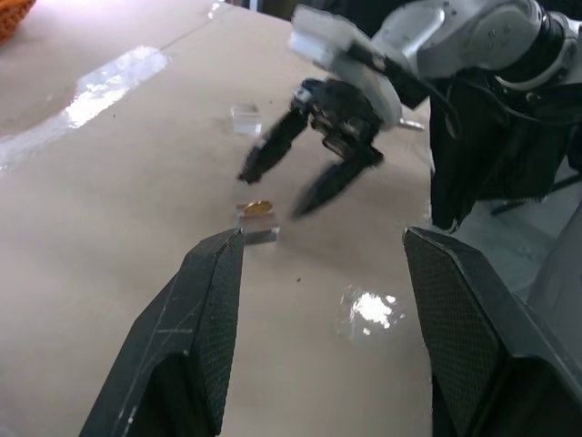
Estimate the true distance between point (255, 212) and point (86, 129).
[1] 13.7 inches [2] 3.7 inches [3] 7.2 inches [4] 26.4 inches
3

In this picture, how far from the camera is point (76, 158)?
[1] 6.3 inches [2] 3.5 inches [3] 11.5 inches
3

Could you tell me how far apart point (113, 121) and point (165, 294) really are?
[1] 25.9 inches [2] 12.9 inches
2

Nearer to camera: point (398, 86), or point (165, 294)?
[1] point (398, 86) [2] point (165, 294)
2

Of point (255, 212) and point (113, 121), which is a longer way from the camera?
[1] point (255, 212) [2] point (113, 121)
2

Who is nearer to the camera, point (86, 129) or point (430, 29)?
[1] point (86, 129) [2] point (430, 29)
2

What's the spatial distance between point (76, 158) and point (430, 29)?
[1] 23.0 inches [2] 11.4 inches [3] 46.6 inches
2

